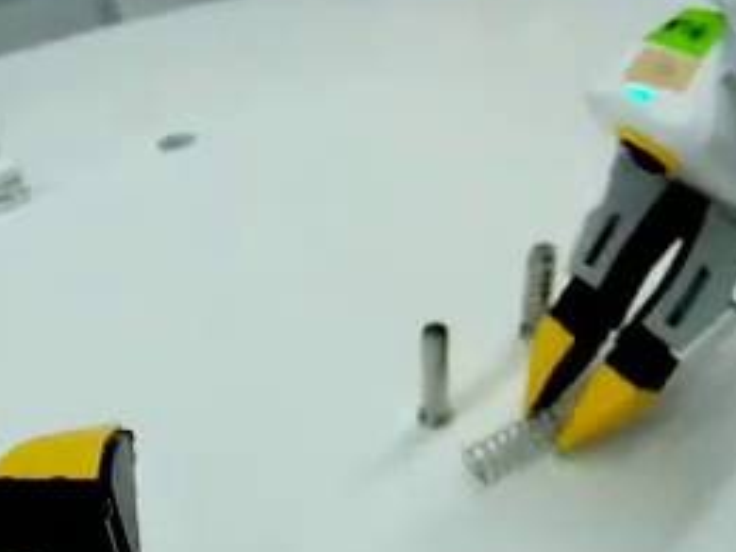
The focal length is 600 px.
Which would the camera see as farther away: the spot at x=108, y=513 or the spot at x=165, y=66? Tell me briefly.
The spot at x=165, y=66 is more distant.
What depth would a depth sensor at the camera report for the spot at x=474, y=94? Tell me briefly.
23.9 inches from the camera.
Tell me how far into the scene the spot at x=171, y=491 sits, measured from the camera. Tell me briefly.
Around 10.0 inches.
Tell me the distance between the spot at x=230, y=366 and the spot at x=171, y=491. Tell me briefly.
It's about 3.2 inches.
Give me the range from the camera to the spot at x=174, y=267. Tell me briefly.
Close to 15.2 inches.
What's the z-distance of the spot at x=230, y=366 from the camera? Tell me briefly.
Maybe 12.5 inches.
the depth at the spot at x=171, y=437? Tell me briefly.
Its depth is about 11.0 inches.
